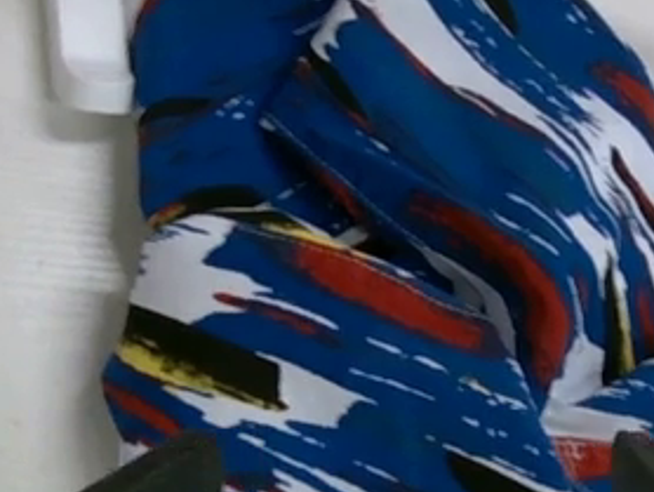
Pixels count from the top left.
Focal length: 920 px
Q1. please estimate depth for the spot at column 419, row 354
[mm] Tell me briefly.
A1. It's about 367 mm away.

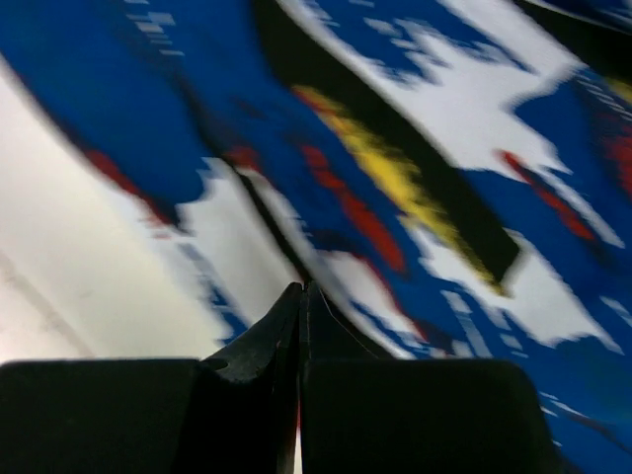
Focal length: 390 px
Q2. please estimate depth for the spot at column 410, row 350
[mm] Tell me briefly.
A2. It's about 157 mm away.

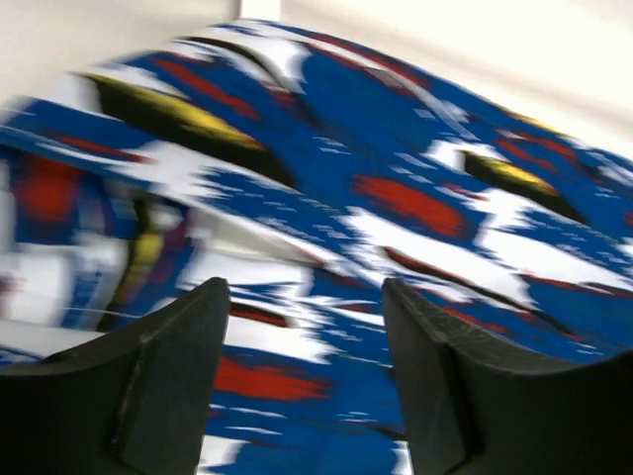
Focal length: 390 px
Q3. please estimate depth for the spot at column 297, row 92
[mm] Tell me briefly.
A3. It's about 292 mm away.

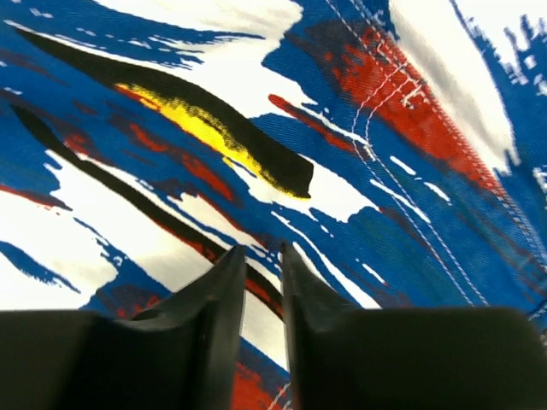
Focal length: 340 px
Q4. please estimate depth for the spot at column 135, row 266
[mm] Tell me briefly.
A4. It's about 179 mm away.

